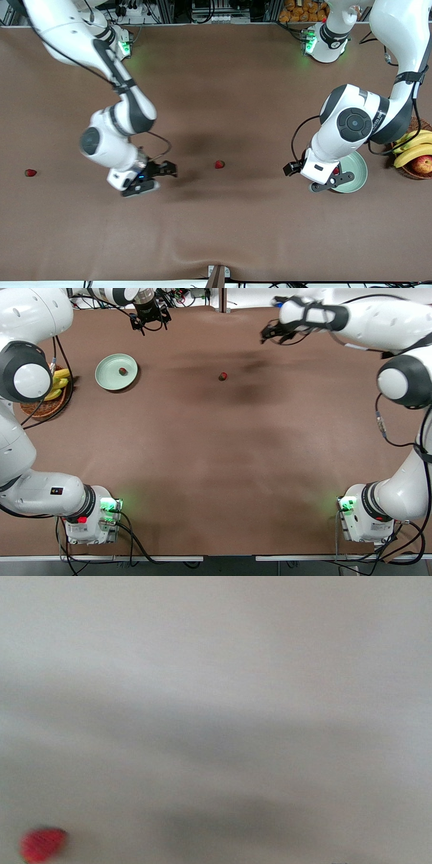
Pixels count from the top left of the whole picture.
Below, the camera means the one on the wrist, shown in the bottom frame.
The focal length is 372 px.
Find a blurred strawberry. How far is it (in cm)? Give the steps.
Position in the image: (42, 845)
Endpoints: (19, 846), (66, 846)
Span in pixels = 66 − 19 = 47 px
Real span ≈ 4.3 cm
Distance from the camera = focal length × real span ÷ span in pixels = 372 × 4.3 ÷ 47 = 34.0 cm
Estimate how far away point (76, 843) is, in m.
0.334
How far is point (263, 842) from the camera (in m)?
0.278
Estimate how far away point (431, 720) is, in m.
0.241
